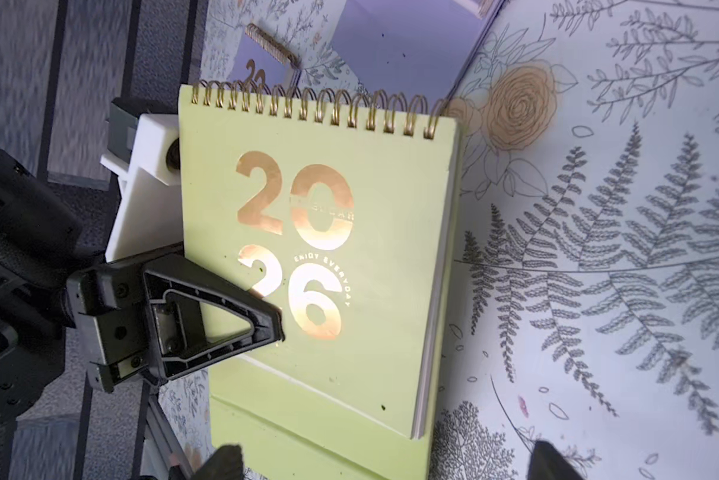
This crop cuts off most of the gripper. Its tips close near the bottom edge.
**Question:** Fingertips to the yellow-green cover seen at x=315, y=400, what's the distance?
1. 18.2 cm 2. 12.6 cm 3. 8.7 cm
**Answer:** 2

